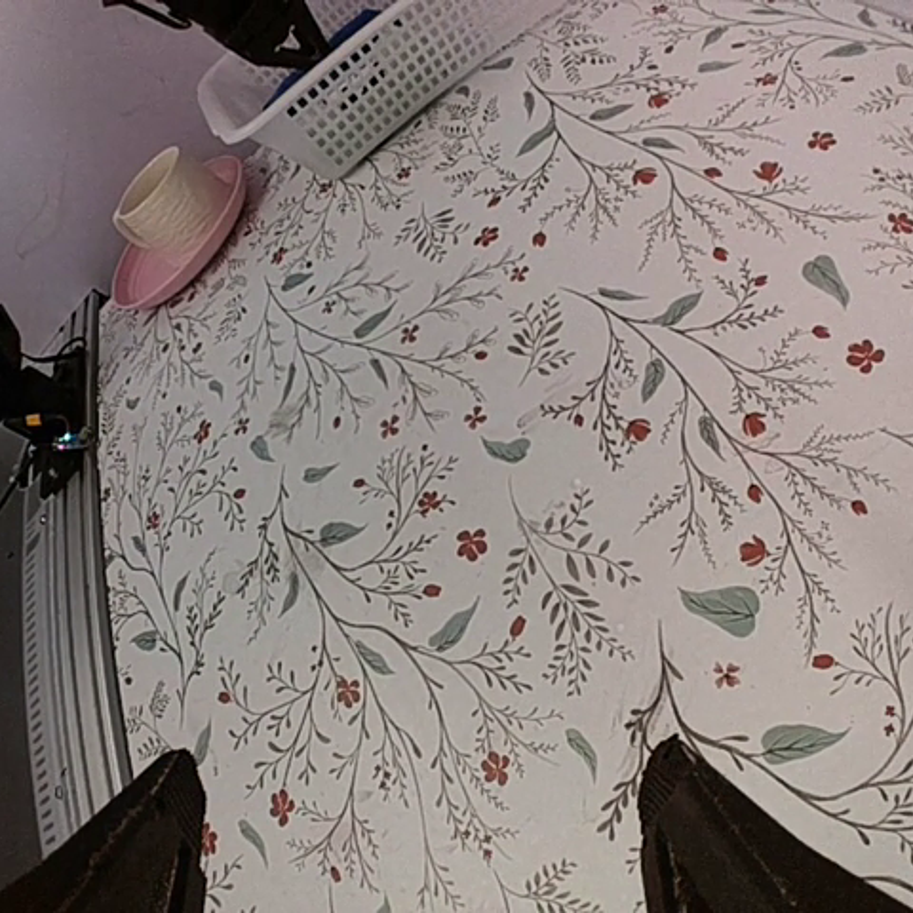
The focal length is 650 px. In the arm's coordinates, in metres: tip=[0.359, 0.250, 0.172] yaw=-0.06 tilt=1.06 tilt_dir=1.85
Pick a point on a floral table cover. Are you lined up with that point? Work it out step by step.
Floral table cover: at (573, 436)
Going straight down, the gripper lands at: (646, 773)
Error right in the picture ≈ -0.012 m
Error up in the picture ≈ 0.155 m
Picture right, in the arm's axes = (cos(yaw), sin(yaw)) = (cos(-0.06), sin(-0.06)) = (0.998, -0.060)
Picture up, in the arm's axes = (-sin(yaw), cos(yaw)) = (0.060, 0.998)
Move = error right · picture right + error up · picture up = -0.012 · (0.998, -0.060) + 0.155 · (0.060, 0.998) = (-0.003, 0.155) m
Goal = tip + move = (0.359, 0.250) + (-0.003, 0.155) = (0.356, 0.405) m
Distance to move = √((-0.003)² + 0.155²) = 0.155 m
Lined up (within 0.02 m)? 0.155 ≥ 0.02, so no
